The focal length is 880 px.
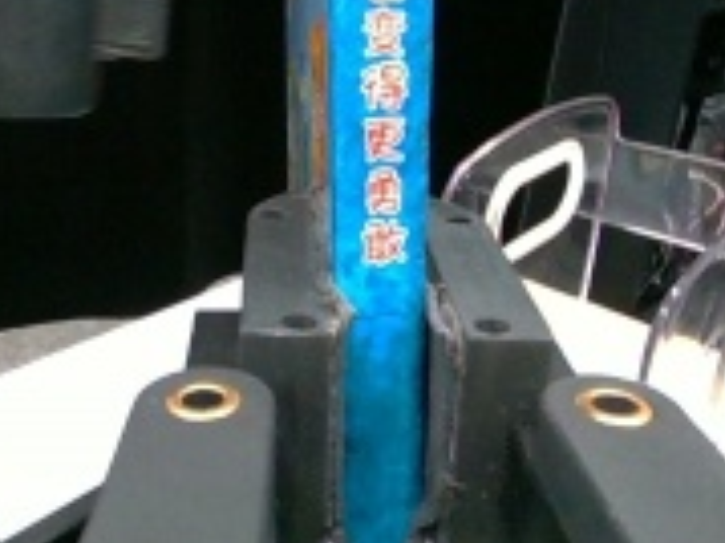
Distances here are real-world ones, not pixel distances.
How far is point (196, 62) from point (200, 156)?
124mm

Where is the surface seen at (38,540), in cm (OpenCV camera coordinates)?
(-2.4, 2.0, 6.5)

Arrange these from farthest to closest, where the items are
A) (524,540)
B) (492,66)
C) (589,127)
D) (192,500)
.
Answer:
(492,66), (589,127), (524,540), (192,500)

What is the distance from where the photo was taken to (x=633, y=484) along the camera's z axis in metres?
0.07

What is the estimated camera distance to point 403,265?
8.4cm

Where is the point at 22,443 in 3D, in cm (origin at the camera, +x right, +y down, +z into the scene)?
(-15.0, 7.6, 37.7)

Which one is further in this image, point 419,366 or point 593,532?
point 419,366

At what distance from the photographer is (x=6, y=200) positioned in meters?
1.04

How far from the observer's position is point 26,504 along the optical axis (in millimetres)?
344

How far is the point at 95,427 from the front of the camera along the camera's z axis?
0.39m

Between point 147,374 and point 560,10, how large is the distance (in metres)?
1.16

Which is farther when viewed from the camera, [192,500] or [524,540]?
[524,540]

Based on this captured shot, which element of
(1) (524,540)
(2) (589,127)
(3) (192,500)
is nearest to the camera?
(3) (192,500)

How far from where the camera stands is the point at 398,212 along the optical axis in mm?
83

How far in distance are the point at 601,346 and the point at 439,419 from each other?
41.4 cm

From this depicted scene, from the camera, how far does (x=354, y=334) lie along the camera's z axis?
0.278ft

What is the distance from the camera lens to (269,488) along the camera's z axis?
0.06 meters

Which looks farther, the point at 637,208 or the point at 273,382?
the point at 637,208

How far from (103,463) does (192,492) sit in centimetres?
32.9

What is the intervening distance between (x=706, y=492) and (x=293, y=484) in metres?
0.04

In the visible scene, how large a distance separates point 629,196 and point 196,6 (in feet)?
2.71

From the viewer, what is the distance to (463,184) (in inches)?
12.59

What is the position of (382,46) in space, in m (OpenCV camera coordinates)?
(0.002, -0.020, 0.079)
